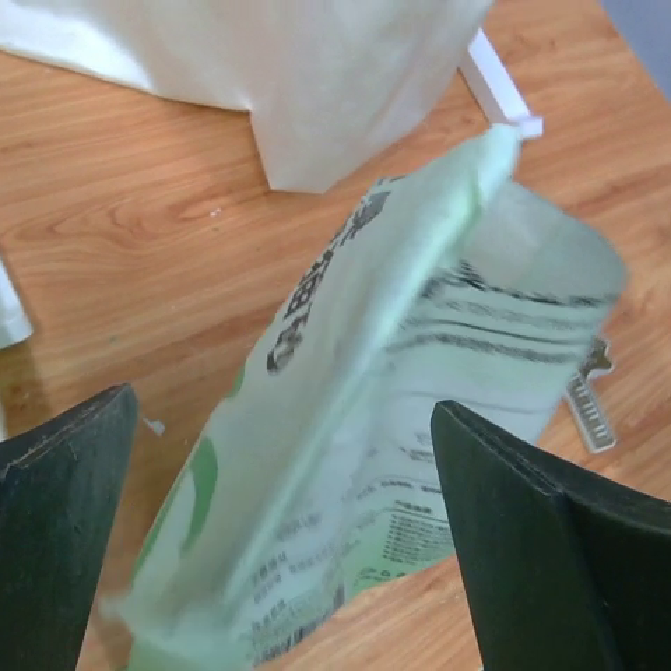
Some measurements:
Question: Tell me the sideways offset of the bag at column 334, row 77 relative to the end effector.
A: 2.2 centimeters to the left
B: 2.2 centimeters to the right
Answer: B

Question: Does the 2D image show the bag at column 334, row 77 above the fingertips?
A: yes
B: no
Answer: A

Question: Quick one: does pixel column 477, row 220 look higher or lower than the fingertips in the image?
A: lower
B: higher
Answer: B

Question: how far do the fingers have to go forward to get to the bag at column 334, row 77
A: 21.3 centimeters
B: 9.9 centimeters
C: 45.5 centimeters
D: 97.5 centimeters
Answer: A

